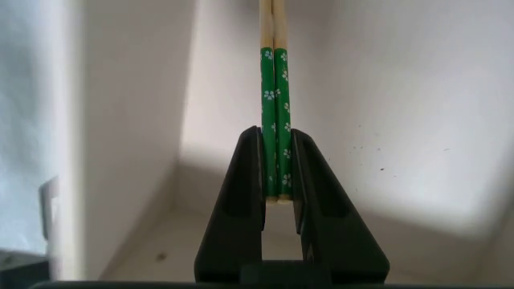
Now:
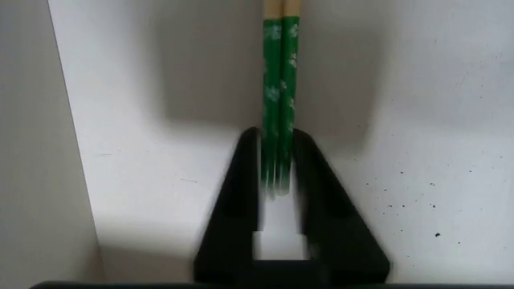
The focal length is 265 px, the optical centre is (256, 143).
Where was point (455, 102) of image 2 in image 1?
[396, 97]
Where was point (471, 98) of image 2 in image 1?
[404, 96]
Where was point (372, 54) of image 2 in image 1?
[351, 68]
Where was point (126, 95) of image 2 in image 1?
[219, 78]
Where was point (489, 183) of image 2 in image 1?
[420, 150]
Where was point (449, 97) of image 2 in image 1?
[393, 94]
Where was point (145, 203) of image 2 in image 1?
[213, 146]
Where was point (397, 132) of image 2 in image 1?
[365, 112]
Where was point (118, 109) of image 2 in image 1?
[212, 85]
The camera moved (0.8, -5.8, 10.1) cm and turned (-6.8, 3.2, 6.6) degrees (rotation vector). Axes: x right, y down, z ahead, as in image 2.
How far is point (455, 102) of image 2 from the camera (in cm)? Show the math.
Same point in image 1: (396, 97)
Lens distortion: small
Without the rotation = (396, 97) rotated by (6.8, -3.2, -6.6) degrees = (374, 50)
Parallax in x = 374 - 455 = -81 px
Pixels from centre = 374 - 256 = 118 px
Depth = (focal length * move right - pixels from centre * move ahead) / parallax = (265 * 0.8 - 118 * 10.1) / (-81) = (212 - 1191.8) / (-81) = -979.8 / (-81) = 12.1 cm
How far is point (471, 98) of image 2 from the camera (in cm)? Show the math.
Same point in image 1: (404, 96)
Lens distortion: small
Without the rotation = (404, 96) rotated by (6.8, -3.2, -6.6) degrees = (381, 48)
Parallax in x = 381 - 471 = -90 px
Pixels from centre = 381 - 256 = 125 px
Depth = (focal length * move right - pixels from centre * move ahead) / parallax = (265 * 0.8 - 125 * 10.1) / (-90) = (212 - 1262.5) / (-90) = -1050.5 / (-90) = 11.7 cm
